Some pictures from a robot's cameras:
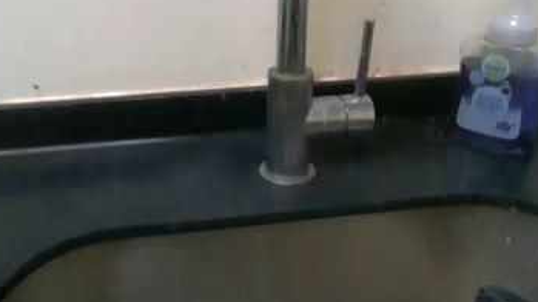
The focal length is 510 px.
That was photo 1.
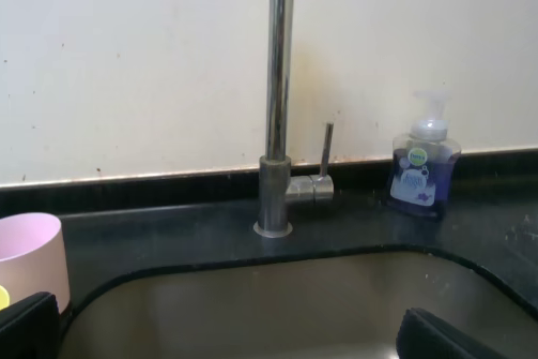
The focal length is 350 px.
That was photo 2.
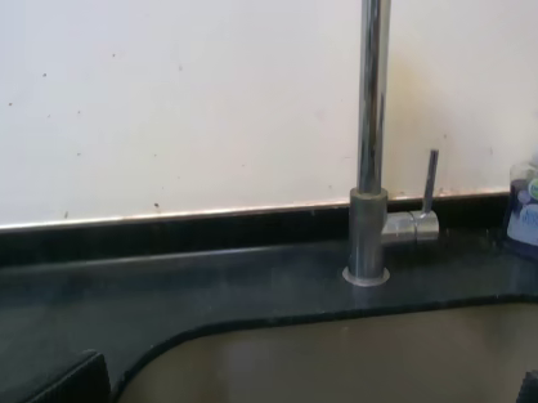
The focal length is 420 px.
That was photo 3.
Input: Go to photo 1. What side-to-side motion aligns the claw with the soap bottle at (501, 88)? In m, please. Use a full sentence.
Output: The off-center distance of the soap bottle at (501, 88) from the gripper centerline is 0.193 m to the right.
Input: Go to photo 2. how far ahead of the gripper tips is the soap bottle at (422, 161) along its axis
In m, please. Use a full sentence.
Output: Depth-wise, along the approach, the soap bottle at (422, 161) lies in front of the fingers by 0.281 m.
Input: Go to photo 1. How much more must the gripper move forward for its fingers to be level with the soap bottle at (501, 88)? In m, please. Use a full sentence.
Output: The gripper's remaining advance to be level with the soap bottle at (501, 88) is 0.279 m.
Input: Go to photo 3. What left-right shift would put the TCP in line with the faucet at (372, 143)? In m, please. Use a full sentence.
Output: The arm's lateral step to align the jaws with the faucet at (372, 143) is 0.030 m to the right.
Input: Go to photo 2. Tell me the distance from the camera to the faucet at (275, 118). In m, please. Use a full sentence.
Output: The picture puts the faucet at (275, 118) at a depth of 0.341 m.
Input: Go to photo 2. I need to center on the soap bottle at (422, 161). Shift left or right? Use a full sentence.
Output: With respect to the fingers, the soap bottle at (422, 161) is located on the right.
